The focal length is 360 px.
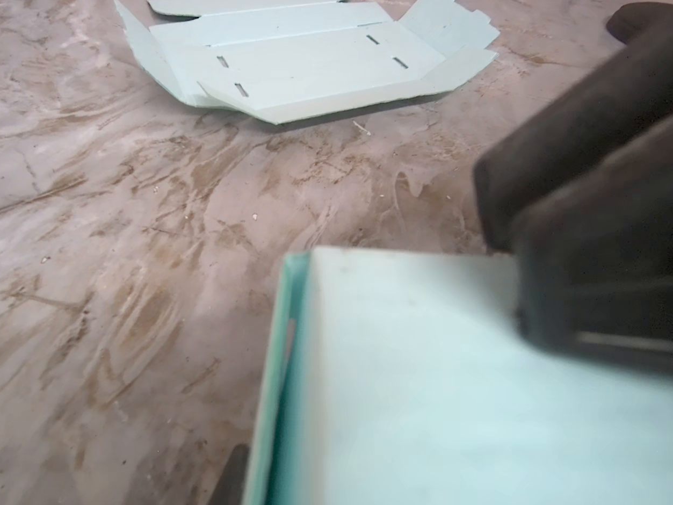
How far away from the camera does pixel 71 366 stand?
128mm

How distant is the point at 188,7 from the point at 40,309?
0.30 meters

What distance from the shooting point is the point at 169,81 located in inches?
8.70

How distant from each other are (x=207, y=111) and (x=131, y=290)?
0.14 meters

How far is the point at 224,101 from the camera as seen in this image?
22.5 cm

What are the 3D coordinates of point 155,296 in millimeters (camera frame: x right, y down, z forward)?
(-82, 19, 153)

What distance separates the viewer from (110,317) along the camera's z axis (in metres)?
0.14

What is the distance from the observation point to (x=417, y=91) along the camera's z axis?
0.28m

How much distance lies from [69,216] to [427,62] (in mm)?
301

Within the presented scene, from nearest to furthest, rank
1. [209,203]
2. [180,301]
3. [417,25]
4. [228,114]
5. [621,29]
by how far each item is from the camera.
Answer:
[180,301] → [209,203] → [228,114] → [417,25] → [621,29]

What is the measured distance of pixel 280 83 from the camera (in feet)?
0.91

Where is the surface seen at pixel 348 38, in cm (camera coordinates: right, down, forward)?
(0.8, -18.3, 34.2)

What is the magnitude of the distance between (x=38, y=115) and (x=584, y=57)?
468 millimetres

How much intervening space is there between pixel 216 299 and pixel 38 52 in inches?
10.53

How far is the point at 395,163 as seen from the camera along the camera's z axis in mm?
240

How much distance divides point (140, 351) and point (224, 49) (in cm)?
25.6

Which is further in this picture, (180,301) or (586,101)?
(180,301)

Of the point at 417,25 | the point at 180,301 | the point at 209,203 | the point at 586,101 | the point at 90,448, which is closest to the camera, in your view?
the point at 586,101

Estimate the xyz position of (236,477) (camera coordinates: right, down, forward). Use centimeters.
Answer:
(-2.2, 4.7, 7.7)

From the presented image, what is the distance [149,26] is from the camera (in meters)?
0.31

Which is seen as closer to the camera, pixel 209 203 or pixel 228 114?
pixel 209 203

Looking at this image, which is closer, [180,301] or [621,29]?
[180,301]

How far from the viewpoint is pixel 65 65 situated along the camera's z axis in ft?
0.83
